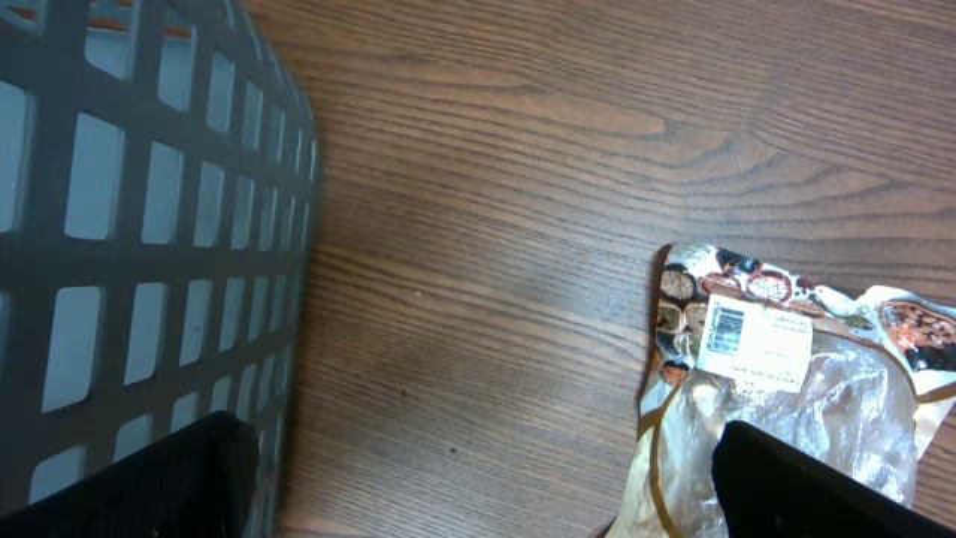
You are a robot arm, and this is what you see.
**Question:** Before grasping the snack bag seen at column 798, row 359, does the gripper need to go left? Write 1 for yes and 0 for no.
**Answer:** 0

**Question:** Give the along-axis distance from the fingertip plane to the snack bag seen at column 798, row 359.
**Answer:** 5.0 inches or so.

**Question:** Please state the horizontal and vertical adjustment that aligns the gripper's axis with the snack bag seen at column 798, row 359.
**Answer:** The sideways and vertical offset from the gripper's axis to the snack bag seen at column 798, row 359 is 6.3 inches to the right and 2.9 inches down.

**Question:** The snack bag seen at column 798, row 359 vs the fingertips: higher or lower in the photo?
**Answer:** The snack bag seen at column 798, row 359 is higher in the photo.

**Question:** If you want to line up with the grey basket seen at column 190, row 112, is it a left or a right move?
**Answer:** That's left.

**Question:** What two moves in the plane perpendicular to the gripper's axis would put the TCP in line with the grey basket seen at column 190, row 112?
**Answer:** Shift 3.3 inches to the left and 2.0 inches up.

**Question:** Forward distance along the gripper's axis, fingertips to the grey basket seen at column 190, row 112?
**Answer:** 3.0 inches ahead.

